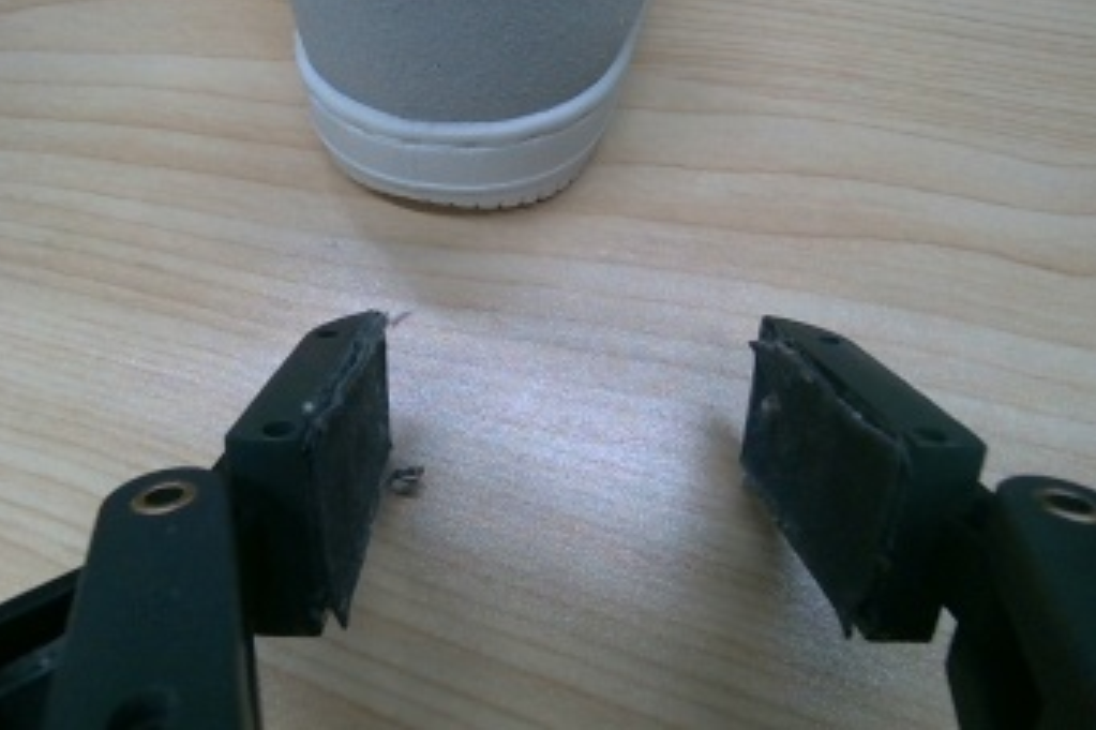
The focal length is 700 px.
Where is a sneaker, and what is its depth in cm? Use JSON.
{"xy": [464, 53], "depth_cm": 10.0}
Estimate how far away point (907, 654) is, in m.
0.094
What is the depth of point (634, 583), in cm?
9.8
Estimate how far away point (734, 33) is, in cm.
15.6
